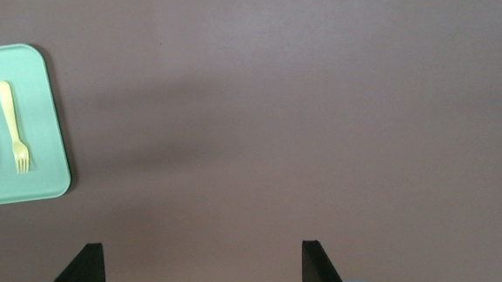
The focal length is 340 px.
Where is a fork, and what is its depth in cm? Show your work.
Location: (21, 153)
Opposite edges: (3, 81), (25, 172)
Size in the image = √((25 - 3)² + (172 - 81)²) = 94 px
Actual size ≈ 16.0 cm
Distance from the camera = focal length · actual size / size in the image = 340 · 16.0 / 94 = 57.9 cm
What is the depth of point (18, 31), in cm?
54.4
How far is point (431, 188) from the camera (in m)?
0.605
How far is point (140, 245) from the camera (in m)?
0.622
